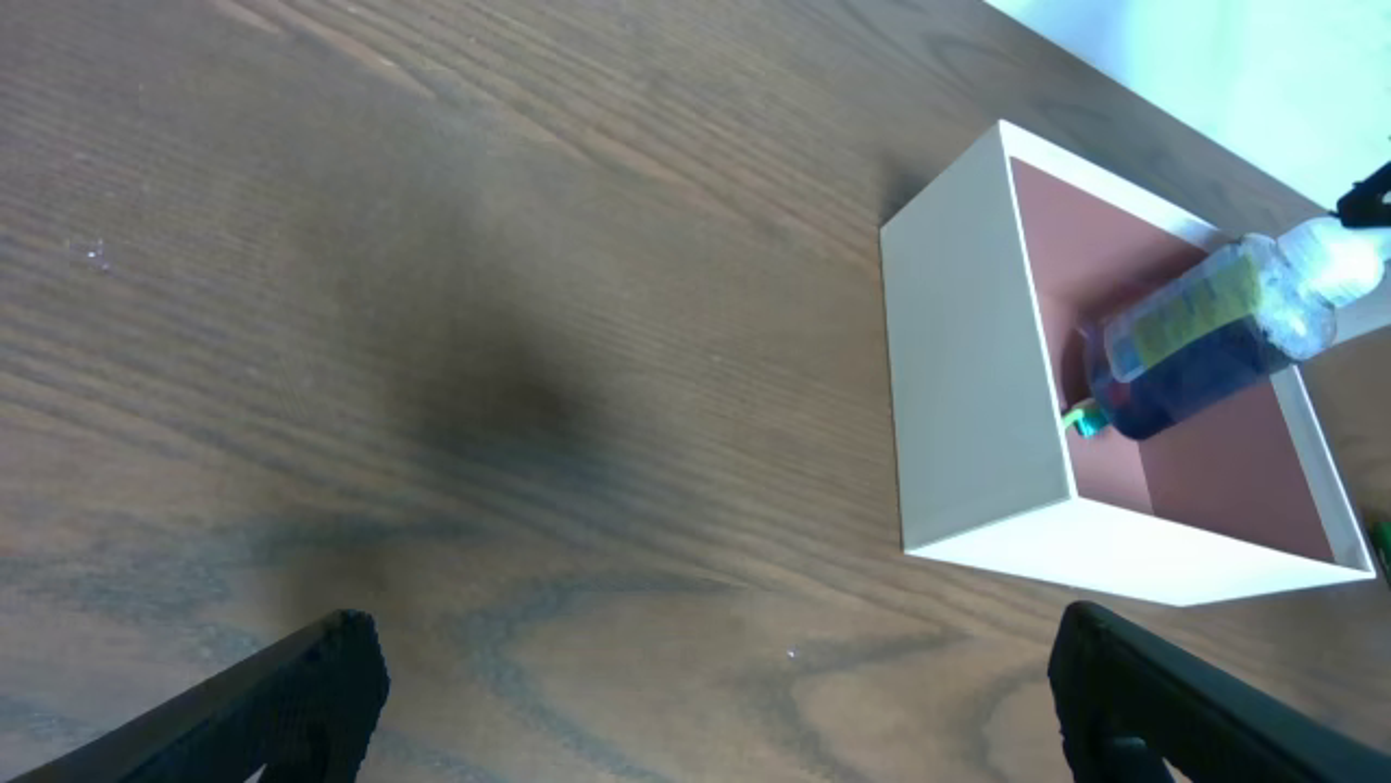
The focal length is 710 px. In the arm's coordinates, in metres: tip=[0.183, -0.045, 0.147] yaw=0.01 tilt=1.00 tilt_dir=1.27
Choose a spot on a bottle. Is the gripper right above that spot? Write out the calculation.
Bottle: at (1239, 318)
Where the gripper would land: (475, 700)
Offset right in the picture ≈ 0.324 m
Offset up in the picture ≈ 0.180 m
Picture right, in the arm's axes = (cos(yaw), sin(yaw)) = (cos(0.01), sin(0.01)) = (1.000, 0.010)
Picture up, in the arm's axes = (-sin(yaw), cos(yaw)) = (-0.010, 1.000)
Move = offset right · picture right + offset up · picture up = 0.324 · (1.000, 0.010) + 0.180 · (-0.010, 1.000) = (0.322, 0.183) m
Goal = tip + move = (0.183, -0.045) + (0.322, 0.183) = (0.505, 0.138) m
Length of the move = √(0.322² + 0.183²) = 0.370 m
Lined up (within 0.02 m)? 0.370 ≥ 0.02, so no
